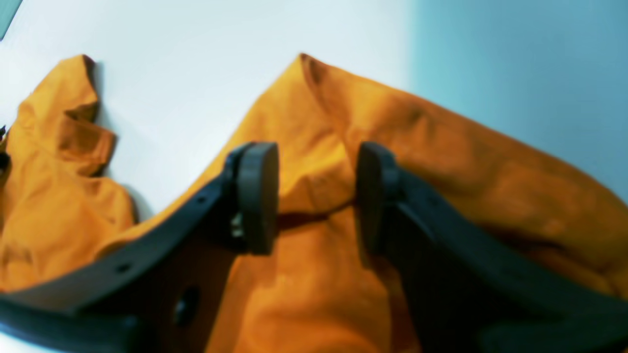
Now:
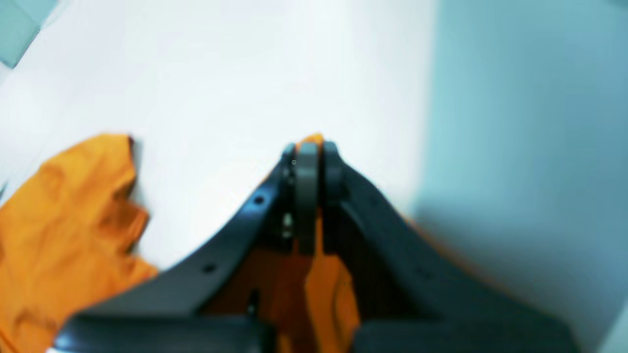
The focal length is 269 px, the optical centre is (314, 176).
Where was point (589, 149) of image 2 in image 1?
out of view
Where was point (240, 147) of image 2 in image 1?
[201, 45]
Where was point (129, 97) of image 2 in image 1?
[86, 19]
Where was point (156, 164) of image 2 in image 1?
[118, 84]
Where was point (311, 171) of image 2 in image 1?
moved
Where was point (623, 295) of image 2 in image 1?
out of view
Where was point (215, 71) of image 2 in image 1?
out of view
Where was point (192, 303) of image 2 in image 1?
on the gripper
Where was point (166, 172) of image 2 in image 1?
[128, 90]
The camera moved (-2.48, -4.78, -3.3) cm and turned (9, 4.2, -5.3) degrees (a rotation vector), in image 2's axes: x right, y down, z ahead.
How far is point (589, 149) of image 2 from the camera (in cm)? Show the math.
In image 1: out of view, so can't triangulate
Depth ≈ 16.4 cm
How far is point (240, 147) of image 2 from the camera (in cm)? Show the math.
In image 1: (201, 45)
Lens distortion: small
Corrected for the turn = (201, 45) rotated by (-9, -4.2, 5.3) degrees = (196, 81)
Parallax in y = 81 - 147 = -66 px
Pixels from centre = 81 - 176 = -95 px
Depth = (focal length · move down - pixels from centre · move ahead) / parallax = (269 · (-4.78) - (-95) · (-3.3)) / (-66) = (-1285.82 - 313.5) / (-66) = -1599.32 / (-66) = 24.2 cm
